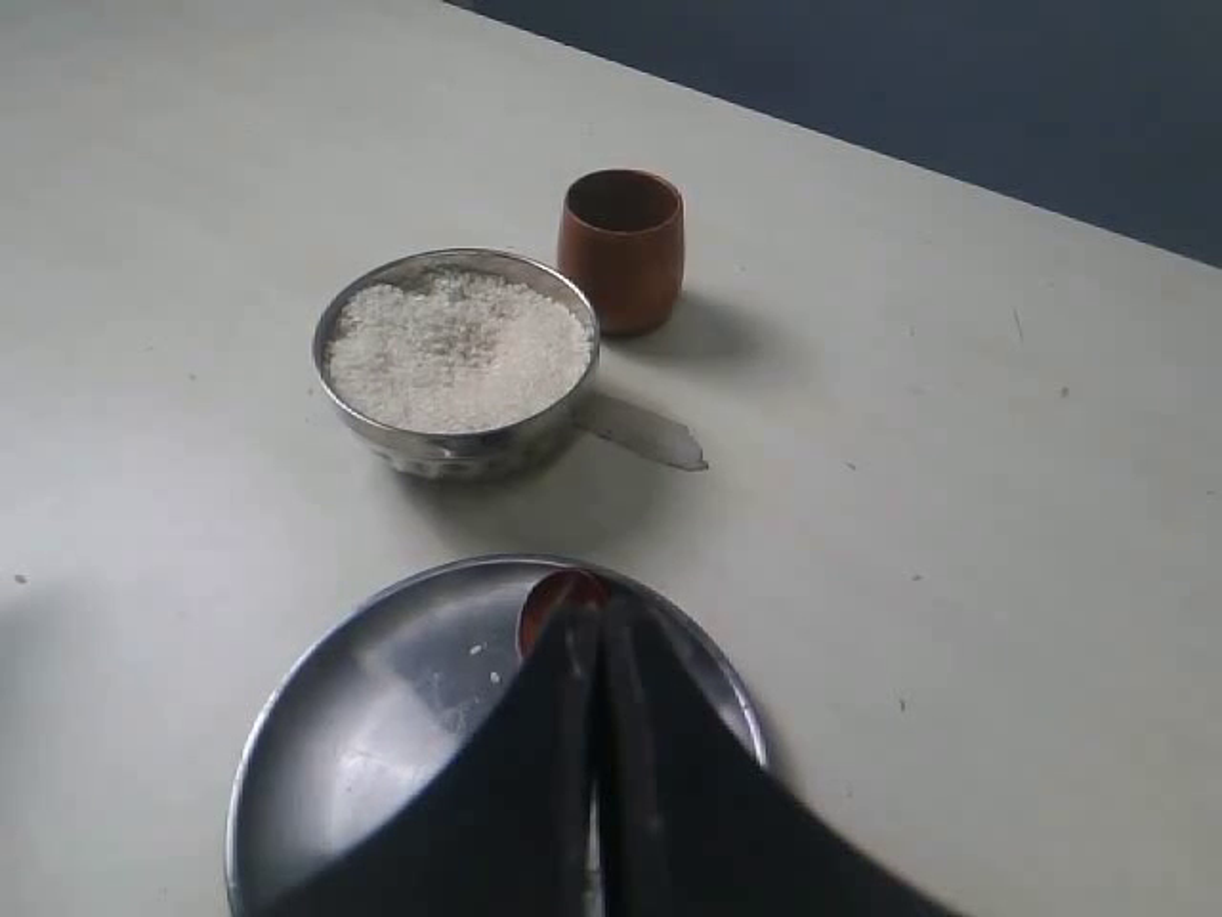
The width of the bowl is 13 cm.
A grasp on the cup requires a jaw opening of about 7 cm.
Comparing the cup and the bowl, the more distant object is the cup.
